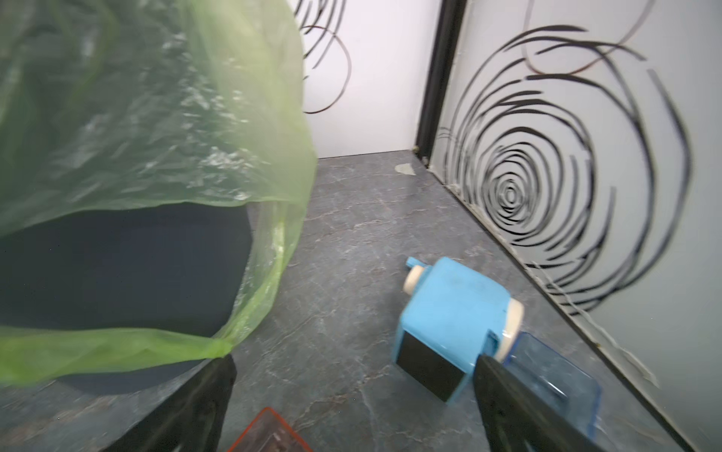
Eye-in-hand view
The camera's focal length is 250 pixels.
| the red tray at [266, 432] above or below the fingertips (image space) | below |
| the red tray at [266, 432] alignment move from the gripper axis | left by 5.7 centimetres and down by 9.7 centimetres |
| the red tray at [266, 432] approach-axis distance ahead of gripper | 2.7 centimetres |
